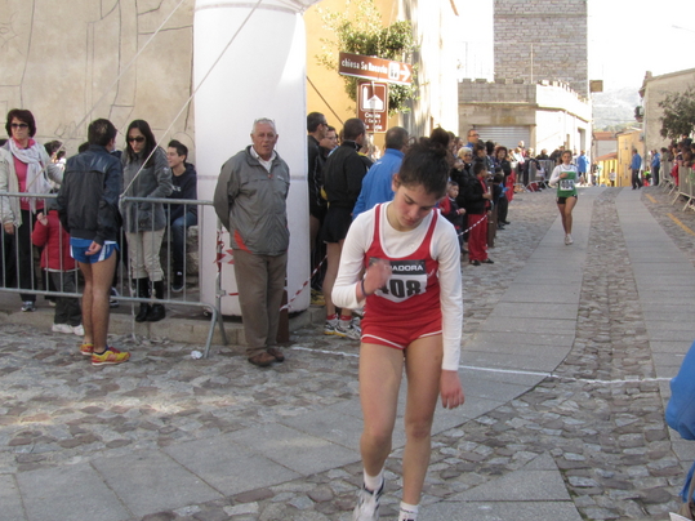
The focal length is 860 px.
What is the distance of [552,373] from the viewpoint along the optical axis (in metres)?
6.57

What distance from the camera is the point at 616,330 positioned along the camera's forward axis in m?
8.13

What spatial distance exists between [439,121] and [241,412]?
67.8ft

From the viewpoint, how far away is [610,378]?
21.1ft

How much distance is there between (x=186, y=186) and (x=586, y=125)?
5537cm

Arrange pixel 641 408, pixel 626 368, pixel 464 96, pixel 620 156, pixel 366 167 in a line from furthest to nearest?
pixel 620 156, pixel 464 96, pixel 366 167, pixel 626 368, pixel 641 408

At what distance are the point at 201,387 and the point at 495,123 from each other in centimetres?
3926

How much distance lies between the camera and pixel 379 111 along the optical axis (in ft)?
37.9

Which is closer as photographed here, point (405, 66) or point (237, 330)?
point (237, 330)

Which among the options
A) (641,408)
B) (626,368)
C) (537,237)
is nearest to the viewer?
(641,408)

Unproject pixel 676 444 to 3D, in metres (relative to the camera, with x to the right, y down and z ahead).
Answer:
(1.88, 1.05, 4.83)

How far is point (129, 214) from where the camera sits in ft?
24.5

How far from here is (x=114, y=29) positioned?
33.8 feet

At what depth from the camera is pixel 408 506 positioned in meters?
3.58

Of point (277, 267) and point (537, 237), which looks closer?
point (277, 267)

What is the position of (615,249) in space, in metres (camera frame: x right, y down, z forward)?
(4.47, -0.18, 14.20)

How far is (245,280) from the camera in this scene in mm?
6839

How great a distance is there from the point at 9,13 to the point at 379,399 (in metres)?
9.07

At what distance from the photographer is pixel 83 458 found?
4.77 metres

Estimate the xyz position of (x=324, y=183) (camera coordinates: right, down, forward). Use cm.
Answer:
(-22, -72, 808)

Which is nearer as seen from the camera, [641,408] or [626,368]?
[641,408]

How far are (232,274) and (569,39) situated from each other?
211 ft

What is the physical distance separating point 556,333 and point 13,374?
4.67 meters
